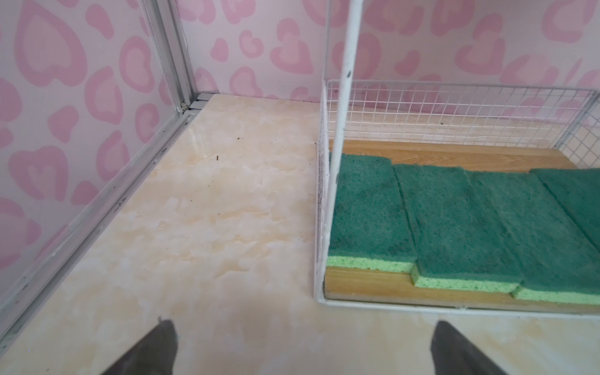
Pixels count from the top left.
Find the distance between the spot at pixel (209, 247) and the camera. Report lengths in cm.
23.8 centimeters

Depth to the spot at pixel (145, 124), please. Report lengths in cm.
40.9 centimeters

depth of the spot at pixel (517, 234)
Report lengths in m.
0.210 meters

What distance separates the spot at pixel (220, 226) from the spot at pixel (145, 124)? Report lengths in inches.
10.2 inches

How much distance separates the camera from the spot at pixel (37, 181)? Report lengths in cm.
27.0 centimeters

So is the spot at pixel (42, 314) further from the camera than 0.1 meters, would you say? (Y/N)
Y

